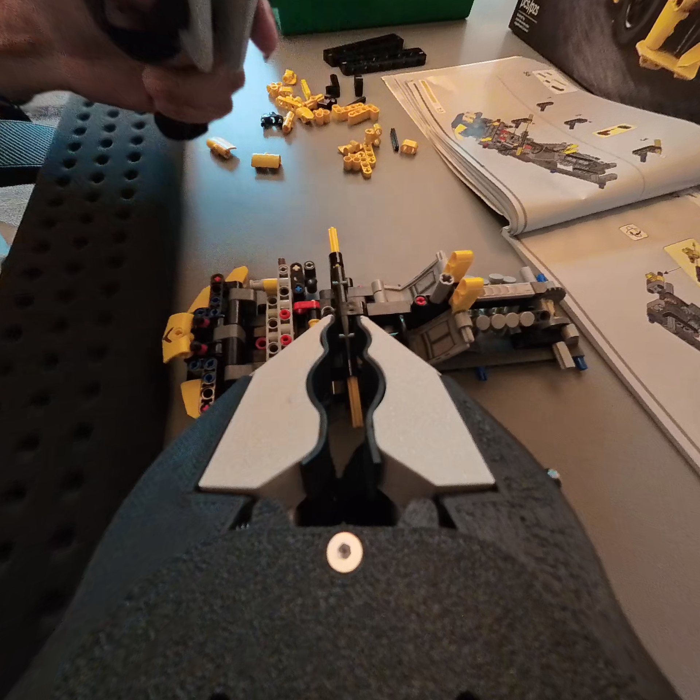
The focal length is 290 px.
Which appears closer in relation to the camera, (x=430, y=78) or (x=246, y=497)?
(x=246, y=497)

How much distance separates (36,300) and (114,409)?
9.2 centimetres

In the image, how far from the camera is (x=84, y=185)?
0.706ft

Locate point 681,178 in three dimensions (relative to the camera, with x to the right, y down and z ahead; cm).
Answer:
(26.8, -13.9, 23.7)

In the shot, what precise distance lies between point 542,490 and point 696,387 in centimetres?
20.5

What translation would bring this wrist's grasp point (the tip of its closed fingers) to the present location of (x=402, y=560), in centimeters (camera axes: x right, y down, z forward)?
(1.0, 5.0, -10.4)

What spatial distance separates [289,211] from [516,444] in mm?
234

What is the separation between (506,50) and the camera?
375 millimetres

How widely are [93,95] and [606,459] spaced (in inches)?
14.84

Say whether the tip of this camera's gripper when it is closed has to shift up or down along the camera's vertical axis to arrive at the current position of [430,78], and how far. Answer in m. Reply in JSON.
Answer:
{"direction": "up", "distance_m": 0.294}

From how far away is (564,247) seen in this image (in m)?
0.224

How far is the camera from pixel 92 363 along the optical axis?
156 millimetres

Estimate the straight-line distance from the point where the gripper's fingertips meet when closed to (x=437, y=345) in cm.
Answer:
4.9

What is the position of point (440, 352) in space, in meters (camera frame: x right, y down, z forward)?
(0.048, 0.001, 0.155)

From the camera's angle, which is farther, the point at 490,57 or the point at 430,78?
the point at 490,57

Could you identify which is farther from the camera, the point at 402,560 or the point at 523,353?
the point at 523,353

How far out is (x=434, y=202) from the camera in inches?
9.81

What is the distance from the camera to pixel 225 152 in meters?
0.261

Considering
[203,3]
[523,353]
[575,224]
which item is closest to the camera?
[203,3]

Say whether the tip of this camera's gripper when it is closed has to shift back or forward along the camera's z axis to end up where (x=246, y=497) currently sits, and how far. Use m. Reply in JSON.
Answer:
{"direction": "back", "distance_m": 0.090}

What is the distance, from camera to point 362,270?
215 mm

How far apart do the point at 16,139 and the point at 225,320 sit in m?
0.351

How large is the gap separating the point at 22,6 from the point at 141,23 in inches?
3.29

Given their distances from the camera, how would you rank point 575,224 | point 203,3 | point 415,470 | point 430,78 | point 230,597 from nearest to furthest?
point 230,597, point 415,470, point 203,3, point 575,224, point 430,78

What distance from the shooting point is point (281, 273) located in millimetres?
175

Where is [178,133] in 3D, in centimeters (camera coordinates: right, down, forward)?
(-12.0, -15.1, 20.5)

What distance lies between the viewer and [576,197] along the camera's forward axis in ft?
0.732
